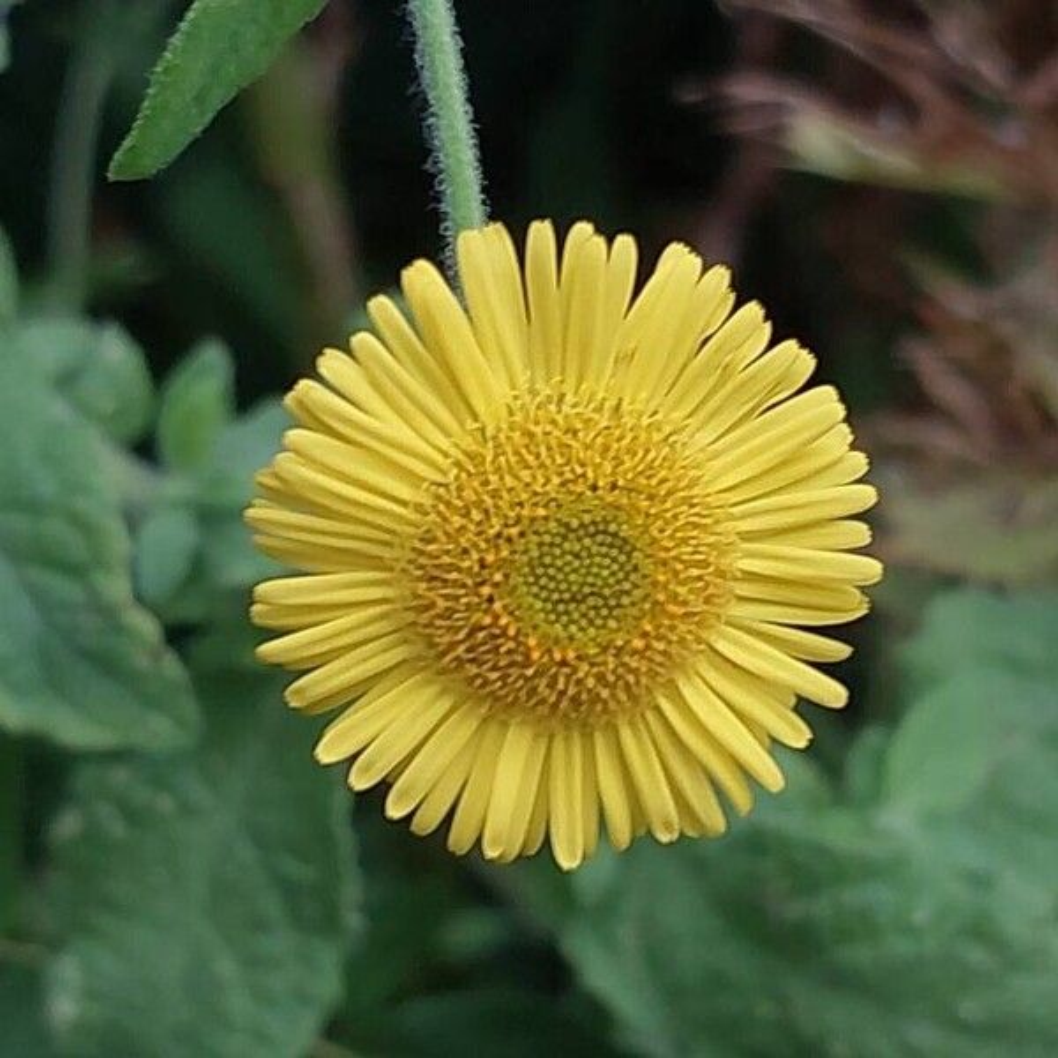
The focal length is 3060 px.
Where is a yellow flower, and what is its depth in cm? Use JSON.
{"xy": [565, 545], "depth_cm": 11.9}
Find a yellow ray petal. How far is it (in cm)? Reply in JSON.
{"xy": [543, 302], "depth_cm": 11.5}
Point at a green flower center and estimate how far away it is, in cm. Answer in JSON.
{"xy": [581, 577], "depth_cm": 11.9}
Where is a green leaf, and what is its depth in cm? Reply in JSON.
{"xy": [196, 406], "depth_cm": 14.1}
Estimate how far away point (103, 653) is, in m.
0.135
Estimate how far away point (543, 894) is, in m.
0.149
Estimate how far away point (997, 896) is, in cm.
14.3
